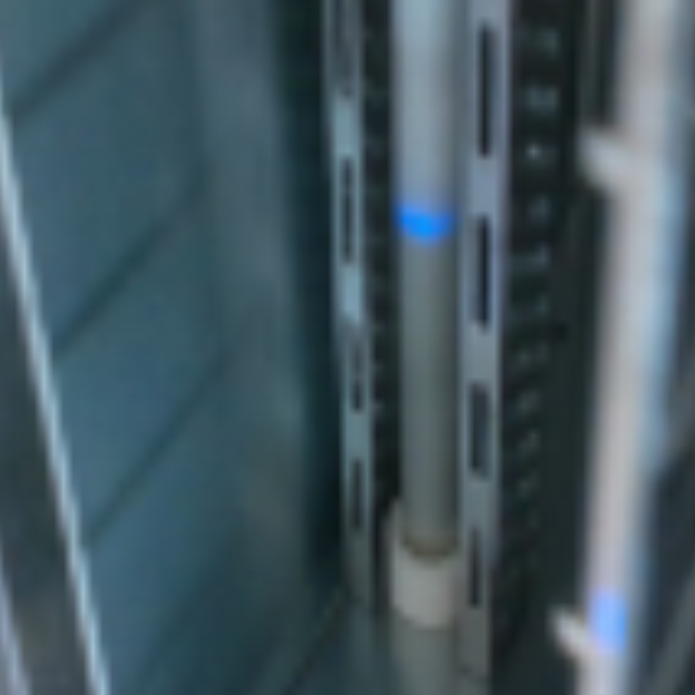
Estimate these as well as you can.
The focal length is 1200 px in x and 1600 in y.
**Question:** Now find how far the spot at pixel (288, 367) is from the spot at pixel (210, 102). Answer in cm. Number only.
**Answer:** 4.6

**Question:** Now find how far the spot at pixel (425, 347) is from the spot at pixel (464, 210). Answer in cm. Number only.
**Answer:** 2.2

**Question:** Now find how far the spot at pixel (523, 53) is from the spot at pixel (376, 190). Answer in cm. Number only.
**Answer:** 3.1

